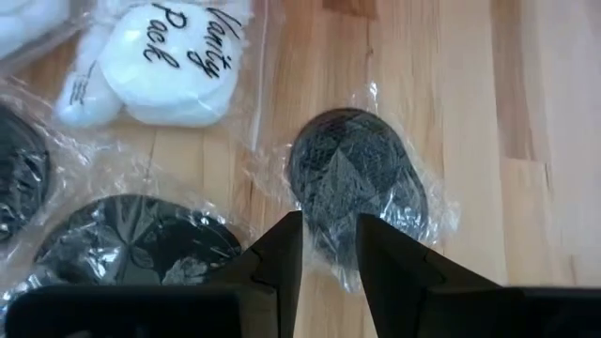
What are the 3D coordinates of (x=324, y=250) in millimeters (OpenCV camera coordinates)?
(13, 44, 167)

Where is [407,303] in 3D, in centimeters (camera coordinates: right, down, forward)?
(2.3, 2.9, 6.6)

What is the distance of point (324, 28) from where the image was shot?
0.196 metres

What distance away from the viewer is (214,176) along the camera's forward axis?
6.49 inches

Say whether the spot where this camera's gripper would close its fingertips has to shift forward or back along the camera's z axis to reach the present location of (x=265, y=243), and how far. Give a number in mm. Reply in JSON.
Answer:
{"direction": "back", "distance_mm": 31}

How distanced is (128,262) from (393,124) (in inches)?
6.51

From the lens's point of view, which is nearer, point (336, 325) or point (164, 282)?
point (164, 282)

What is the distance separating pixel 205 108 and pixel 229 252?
7.2 cm

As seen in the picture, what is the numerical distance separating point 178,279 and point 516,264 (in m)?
0.203

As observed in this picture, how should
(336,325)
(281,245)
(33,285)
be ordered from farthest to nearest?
(336,325) > (33,285) > (281,245)

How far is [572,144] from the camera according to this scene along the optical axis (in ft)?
0.733

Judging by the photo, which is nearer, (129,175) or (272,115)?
(129,175)

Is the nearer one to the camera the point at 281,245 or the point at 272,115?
the point at 281,245

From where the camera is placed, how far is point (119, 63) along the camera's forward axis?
0.461 ft

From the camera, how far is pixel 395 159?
0.596 ft

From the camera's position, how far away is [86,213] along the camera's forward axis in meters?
0.145

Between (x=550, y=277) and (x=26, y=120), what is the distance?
0.316 metres

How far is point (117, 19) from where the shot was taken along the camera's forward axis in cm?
15.0

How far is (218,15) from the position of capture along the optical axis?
15.8 centimetres

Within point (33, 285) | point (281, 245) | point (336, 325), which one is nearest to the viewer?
point (281, 245)

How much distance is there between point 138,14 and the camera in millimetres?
148

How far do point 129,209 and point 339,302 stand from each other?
119mm

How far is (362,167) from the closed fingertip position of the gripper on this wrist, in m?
0.071

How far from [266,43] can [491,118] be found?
16.2 centimetres

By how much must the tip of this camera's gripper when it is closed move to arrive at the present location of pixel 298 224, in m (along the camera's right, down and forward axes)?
(-0.011, -0.002, -0.016)

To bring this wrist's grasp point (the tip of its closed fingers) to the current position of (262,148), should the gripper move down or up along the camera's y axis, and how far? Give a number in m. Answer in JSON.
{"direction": "up", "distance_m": 0.031}

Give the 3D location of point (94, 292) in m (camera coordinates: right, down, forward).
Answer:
(-0.024, 0.014, 0.036)
